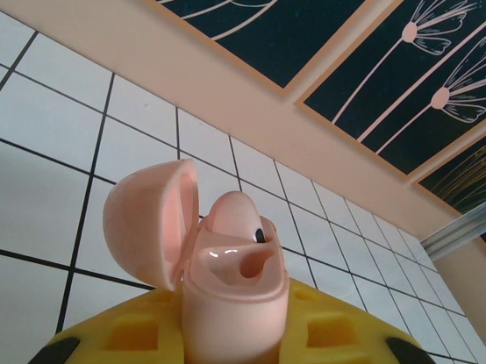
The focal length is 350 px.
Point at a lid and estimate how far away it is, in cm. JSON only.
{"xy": [148, 224], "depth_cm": 6.4}
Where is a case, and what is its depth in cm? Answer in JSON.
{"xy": [231, 291], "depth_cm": 6.0}
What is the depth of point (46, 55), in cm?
40.1
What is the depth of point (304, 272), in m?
0.444
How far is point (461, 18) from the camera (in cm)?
47.5
